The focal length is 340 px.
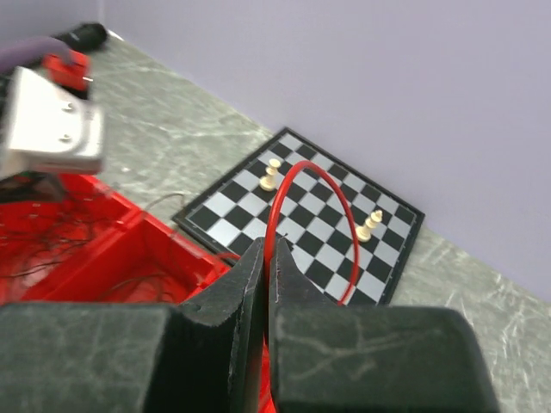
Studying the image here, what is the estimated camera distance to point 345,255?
50.8cm

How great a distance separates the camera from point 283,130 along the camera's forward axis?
66.2 cm

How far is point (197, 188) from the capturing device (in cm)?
54.2

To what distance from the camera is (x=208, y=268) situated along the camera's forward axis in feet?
1.240

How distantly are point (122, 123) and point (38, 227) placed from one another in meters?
0.243

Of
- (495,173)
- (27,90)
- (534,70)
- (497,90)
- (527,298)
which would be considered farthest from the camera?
(527,298)

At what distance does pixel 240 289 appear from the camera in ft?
0.291

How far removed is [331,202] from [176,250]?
0.927 ft

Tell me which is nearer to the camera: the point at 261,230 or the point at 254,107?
the point at 261,230

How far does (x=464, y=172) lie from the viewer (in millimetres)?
546

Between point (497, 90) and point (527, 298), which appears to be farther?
point (527, 298)

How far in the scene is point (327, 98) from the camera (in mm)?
598

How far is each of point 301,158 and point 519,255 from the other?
0.412m

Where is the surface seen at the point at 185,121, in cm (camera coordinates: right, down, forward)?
(-18.1, -15.6, 63.4)

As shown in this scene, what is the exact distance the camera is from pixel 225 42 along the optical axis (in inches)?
25.16

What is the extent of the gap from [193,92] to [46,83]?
53.5 centimetres

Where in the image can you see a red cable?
(301,166)

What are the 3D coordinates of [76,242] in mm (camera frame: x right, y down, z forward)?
(-262, 48, 426)
